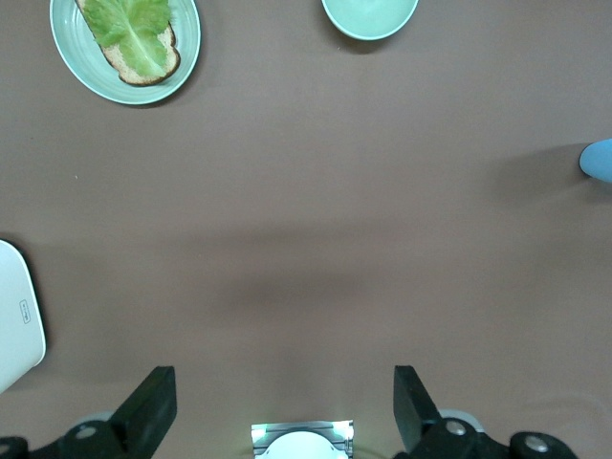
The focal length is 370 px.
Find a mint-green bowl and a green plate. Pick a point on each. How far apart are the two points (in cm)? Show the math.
Mint-green bowl: pixel (366, 19), depth ≈ 52.3 cm
Green plate: pixel (81, 54), depth ≈ 51.9 cm
Offset in the image plane ≈ 40.7 cm
Depth offset = 52.3 - 51.9 = 0.4 cm
Distance = √(offset in the image plane² + depth offset²) = √(40.7² + 0.4²) = 40.7 cm
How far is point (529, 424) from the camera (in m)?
0.736
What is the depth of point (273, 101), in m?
0.561
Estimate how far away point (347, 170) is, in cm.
59.2
